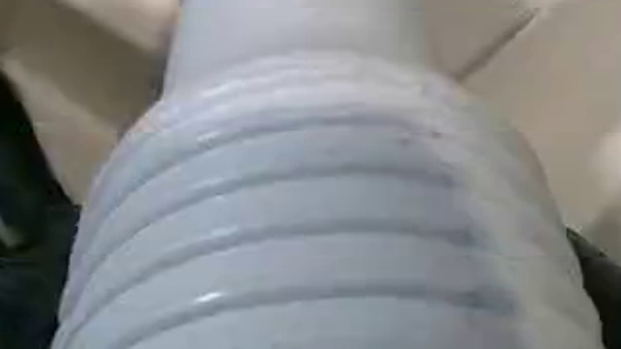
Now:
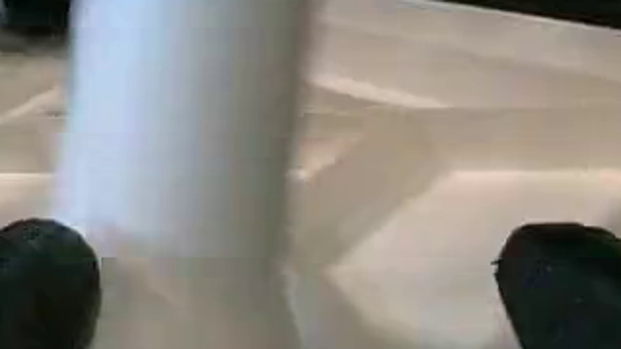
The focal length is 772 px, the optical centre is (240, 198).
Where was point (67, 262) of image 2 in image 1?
on the gripper
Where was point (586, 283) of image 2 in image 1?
on the gripper
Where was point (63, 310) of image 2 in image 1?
on the gripper
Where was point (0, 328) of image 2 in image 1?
on the gripper
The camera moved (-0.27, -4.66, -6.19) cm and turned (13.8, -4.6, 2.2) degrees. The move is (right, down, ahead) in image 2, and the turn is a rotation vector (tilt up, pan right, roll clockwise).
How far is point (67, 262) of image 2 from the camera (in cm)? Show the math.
In image 1: it moves with the camera, so can't triangulate
Estimated depth ~ 9.4 cm
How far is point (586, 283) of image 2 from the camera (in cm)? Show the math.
In image 1: it moves with the camera, so can't triangulate
Estimated depth ~ 8.5 cm
